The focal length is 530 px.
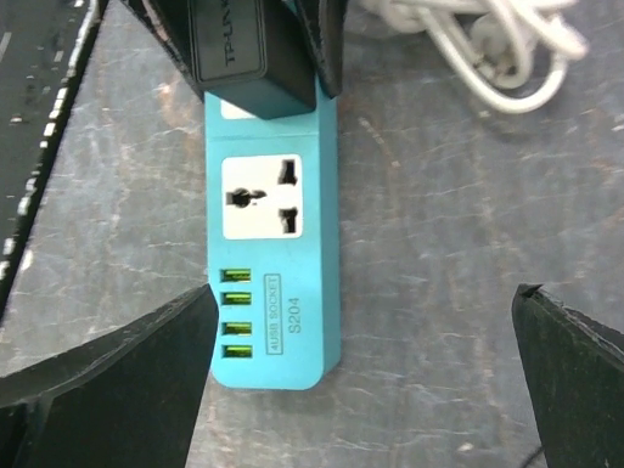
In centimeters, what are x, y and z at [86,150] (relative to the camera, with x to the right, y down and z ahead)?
(-11.3, -4.3, 28.1)

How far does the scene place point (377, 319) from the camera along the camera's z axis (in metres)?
0.252

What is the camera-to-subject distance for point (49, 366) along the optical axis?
0.312ft

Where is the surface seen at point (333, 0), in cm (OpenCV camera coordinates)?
(0.8, -8.4, 19.0)

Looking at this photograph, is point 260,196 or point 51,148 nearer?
point 260,196

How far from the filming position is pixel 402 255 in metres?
0.259

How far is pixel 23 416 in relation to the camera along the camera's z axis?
7.1 cm

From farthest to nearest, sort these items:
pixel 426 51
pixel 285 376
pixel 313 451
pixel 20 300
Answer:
pixel 426 51 → pixel 20 300 → pixel 313 451 → pixel 285 376

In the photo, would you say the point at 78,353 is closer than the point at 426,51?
Yes

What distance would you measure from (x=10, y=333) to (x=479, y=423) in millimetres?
223

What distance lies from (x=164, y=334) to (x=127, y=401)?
0.019 meters

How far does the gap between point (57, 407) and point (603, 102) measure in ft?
0.962

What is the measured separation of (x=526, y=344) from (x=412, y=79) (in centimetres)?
18.7

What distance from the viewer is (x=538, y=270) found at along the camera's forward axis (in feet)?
0.832

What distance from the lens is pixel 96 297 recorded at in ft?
0.860

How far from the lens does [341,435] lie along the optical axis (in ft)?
0.790

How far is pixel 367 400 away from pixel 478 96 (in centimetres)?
16.9

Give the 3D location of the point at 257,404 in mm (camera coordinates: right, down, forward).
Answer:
(-25, 79, 246)

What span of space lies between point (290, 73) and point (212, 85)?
0.028 metres

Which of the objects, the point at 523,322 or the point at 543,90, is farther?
the point at 543,90

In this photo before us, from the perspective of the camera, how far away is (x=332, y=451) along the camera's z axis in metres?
0.239

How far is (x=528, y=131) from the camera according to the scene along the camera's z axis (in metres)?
0.271

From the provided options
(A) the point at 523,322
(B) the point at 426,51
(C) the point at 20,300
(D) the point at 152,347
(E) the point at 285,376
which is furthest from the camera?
(B) the point at 426,51
